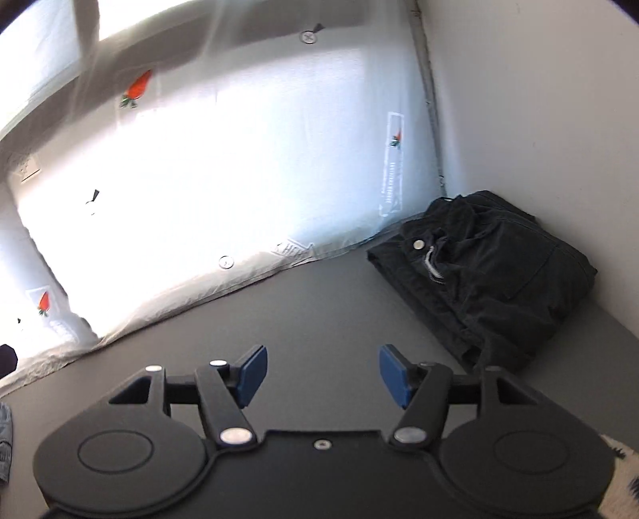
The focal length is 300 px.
So how far away from us is the white wall seen at x=539, y=119 in this picture?
a: 7.4 inches
b: 21.0 inches
c: 12.5 inches
Answer:
c
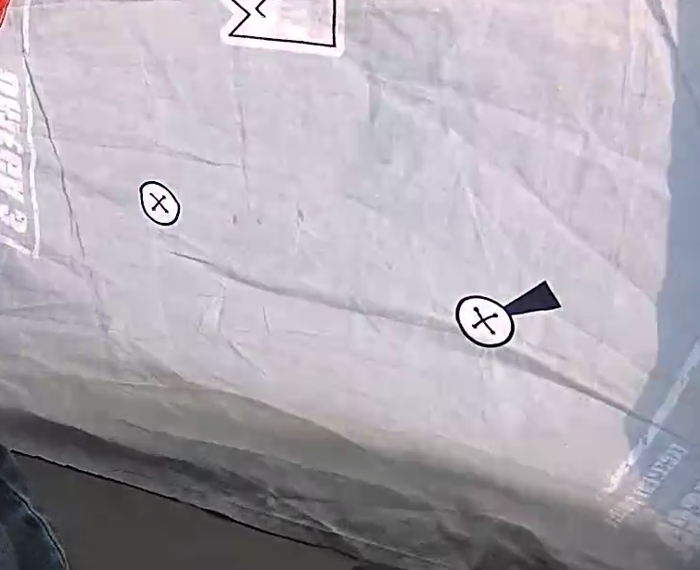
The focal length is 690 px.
So how far away from us is pixel x=661, y=397 in this picture?
a: 11.3 inches
b: 19.7 inches
Answer:
a
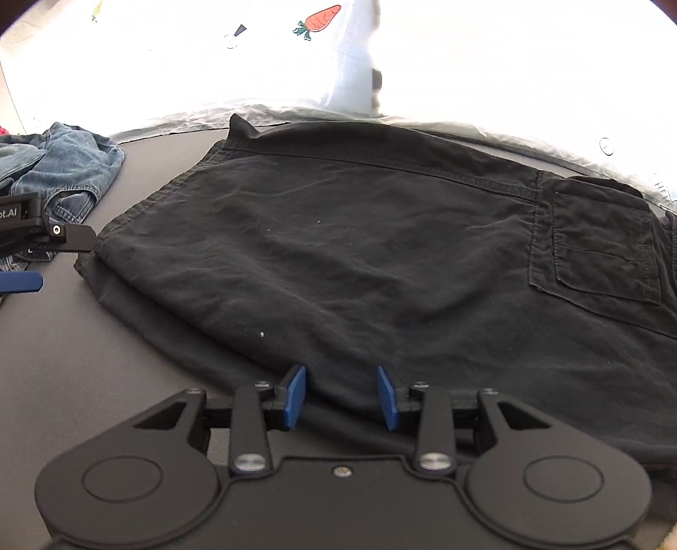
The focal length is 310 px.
So how far away from us is the back pocket seen at x=600, y=250 in this picture?
a: 7.4 inches
b: 4.0 inches
Answer:
a
